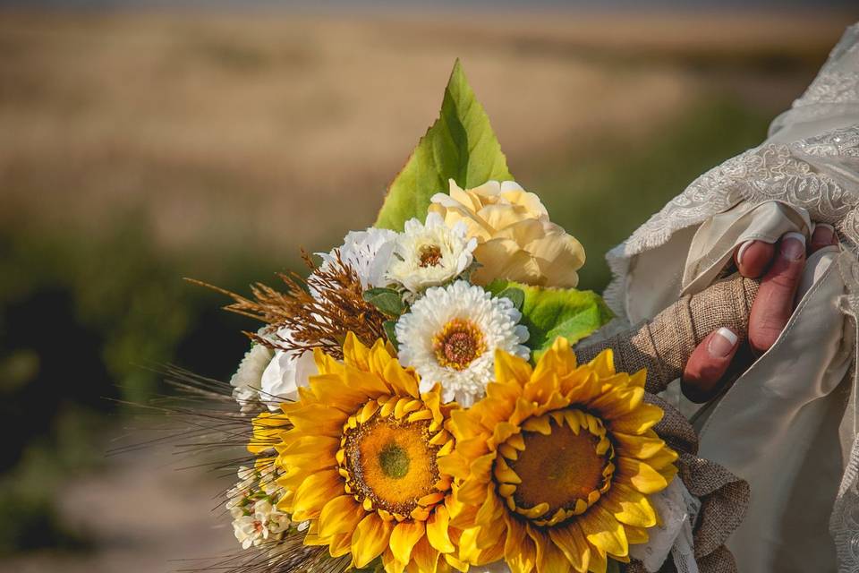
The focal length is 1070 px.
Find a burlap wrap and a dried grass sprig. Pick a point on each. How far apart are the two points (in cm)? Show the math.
Burlap wrap: pixel (677, 332), depth ≈ 45.9 cm
Dried grass sprig: pixel (310, 308), depth ≈ 44.0 cm
Difference in the image plane ≈ 15.6 cm
Depth difference = 45.9 - 44.0 = 1.9 cm
Total distance = sqrt(difference in the image plane^2 + depth difference^2) = sqrt(15.6^2 + 1.9^2) = 15.7 cm
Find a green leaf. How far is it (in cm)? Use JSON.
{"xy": [446, 157], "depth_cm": 48.8}
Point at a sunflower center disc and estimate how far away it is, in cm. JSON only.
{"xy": [557, 468], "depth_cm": 40.6}
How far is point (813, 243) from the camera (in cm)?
47.4
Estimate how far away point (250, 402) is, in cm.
46.8
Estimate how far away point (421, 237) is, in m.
0.43
